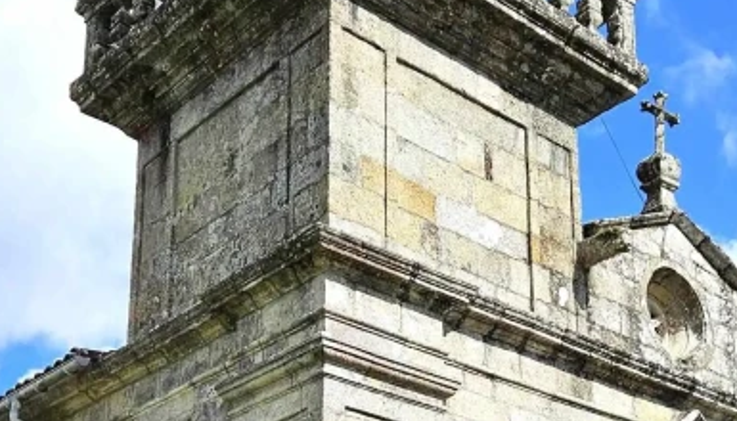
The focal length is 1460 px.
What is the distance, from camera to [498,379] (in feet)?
33.8

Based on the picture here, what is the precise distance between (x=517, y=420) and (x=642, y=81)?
11.9 feet

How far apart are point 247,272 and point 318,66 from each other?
1.63m

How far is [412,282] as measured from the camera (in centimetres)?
966

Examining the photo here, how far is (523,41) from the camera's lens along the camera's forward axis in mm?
11633

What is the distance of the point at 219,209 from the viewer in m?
11.1

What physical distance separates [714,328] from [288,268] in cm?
482

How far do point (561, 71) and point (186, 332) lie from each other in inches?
151

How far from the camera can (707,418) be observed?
39.0ft

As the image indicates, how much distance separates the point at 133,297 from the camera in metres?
11.8

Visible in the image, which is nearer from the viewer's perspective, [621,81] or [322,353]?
[322,353]

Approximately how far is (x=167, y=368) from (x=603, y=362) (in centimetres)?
325

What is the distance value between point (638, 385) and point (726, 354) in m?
1.60

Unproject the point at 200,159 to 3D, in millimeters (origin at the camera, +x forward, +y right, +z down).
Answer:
(11494, -1320, -398)

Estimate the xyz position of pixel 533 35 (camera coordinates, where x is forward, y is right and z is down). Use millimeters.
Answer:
(11615, 1315, -1400)

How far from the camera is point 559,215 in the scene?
457 inches

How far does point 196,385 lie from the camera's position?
33.8 ft

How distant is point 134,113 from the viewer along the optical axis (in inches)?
488

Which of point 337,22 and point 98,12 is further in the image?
point 98,12

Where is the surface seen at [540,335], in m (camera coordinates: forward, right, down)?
(10.54, 1.25, 0.91)

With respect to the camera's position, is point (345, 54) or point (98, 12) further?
point (98, 12)
